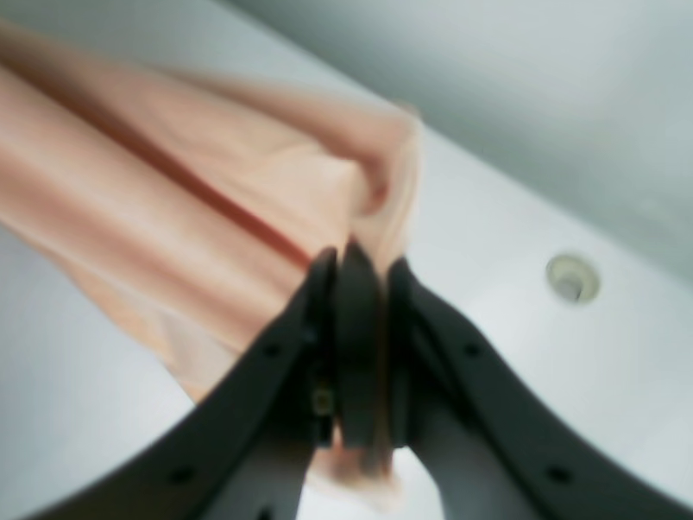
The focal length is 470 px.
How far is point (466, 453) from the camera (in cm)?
7.3
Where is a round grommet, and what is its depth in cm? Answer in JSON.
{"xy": [572, 278], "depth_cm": 55.9}
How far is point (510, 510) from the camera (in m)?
0.06
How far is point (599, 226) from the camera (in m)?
0.57
